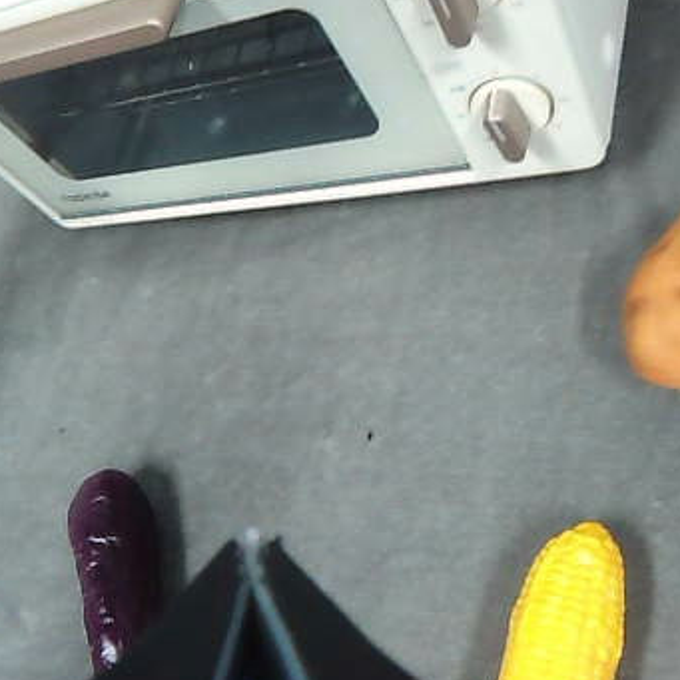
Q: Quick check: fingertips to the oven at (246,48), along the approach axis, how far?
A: 34.1 centimetres
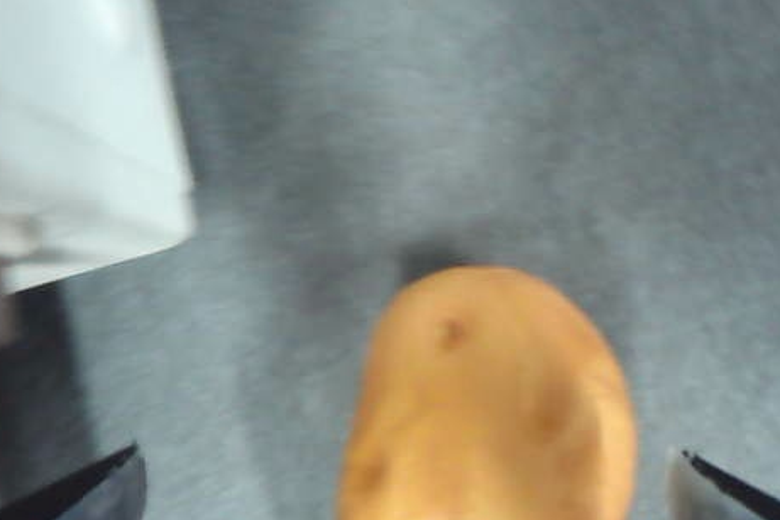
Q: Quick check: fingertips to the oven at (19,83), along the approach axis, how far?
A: 1.5 centimetres
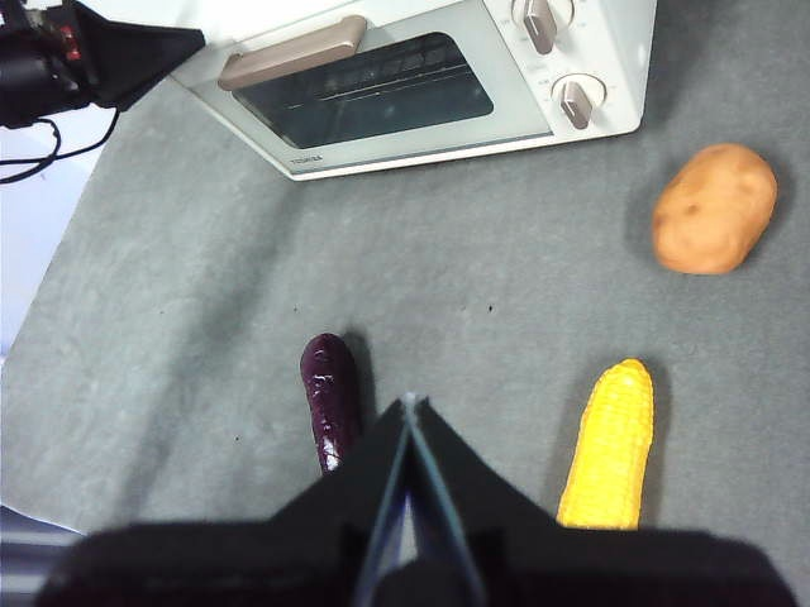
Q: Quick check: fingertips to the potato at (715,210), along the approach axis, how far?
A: 22.7 centimetres
